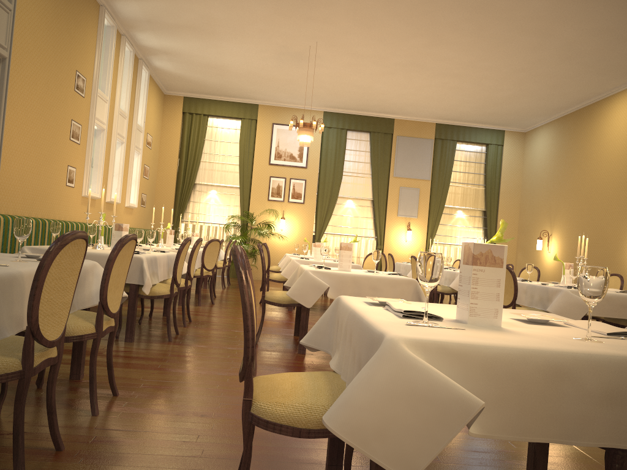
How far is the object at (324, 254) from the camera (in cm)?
517.8
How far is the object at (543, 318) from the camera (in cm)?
205.2
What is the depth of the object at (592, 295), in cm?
166.6
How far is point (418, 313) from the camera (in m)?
1.94
